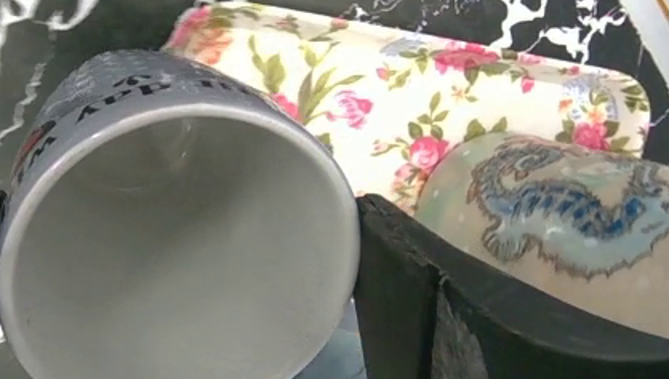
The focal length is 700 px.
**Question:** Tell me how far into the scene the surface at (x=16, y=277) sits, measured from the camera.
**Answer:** 113 mm

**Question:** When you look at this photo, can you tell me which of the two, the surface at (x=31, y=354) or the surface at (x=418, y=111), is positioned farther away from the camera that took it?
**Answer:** the surface at (x=418, y=111)

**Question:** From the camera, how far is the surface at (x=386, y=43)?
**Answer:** 274 mm

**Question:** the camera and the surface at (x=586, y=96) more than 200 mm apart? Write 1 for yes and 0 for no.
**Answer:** 1

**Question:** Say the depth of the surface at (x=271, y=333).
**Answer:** 151 mm

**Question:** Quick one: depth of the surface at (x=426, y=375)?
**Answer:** 103 mm

